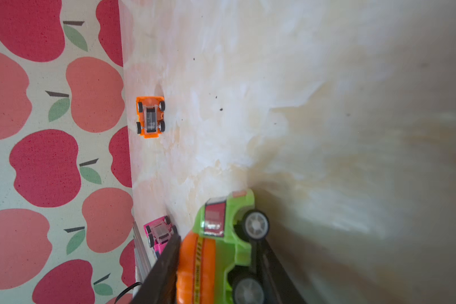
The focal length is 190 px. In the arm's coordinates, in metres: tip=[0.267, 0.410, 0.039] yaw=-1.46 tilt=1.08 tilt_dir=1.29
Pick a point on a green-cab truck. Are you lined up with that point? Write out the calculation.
Green-cab truck: at (223, 246)
Spot straight below the gripper: (250, 227)
Gap right in the picture ~ 0.014 m (as if seen from straight overhead; perspective puts the point's pixel left of the landing spot)
Gap up in the picture ~ 0.008 m (as if seen from straight overhead; perspective puts the point's pixel below the landing spot)
Picture right, in the arm's axes = (cos(yaw), sin(yaw)) = (cos(-1.46), sin(-1.46)) = (0.111, -0.994)
Picture up, in the arm's axes = (-sin(yaw), cos(yaw)) = (0.994, 0.111)
Move = gap right * picture right + gap up * picture up = 0.014 * (0.111, -0.994) + 0.008 * (0.994, 0.111) = (0.010, -0.013) m
Target = tip + move = (0.267, 0.410) + (0.010, -0.013) = (0.277, 0.397) m
Distance to move = sqrt(0.010**2 + (-0.013)**2) = 0.016 m
Lined up (within 0.02 m)? 0.016 < 0.02, so yes
